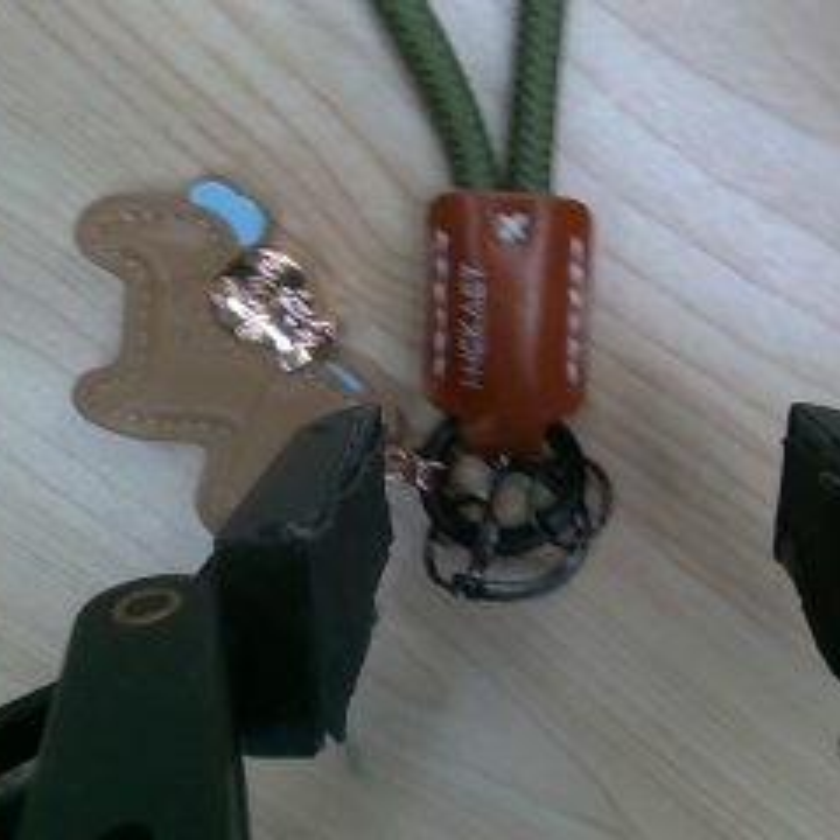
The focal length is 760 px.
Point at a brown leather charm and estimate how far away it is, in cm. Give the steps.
Location: (505, 236)
Endpoints: (503, 452), (511, 193)
Apparent span = √((511 - 503)² + (452 - 193)²) = 259 px
Real span ≈ 3.9 cm
Depth = focal length · real span / apparent span = 760 · 3.9 / 259 = 11.4 cm
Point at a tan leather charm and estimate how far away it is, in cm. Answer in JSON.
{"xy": [194, 386], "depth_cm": 11.7}
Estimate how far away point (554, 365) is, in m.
0.11
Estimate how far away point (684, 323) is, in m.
0.12
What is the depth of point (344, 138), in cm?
11.4
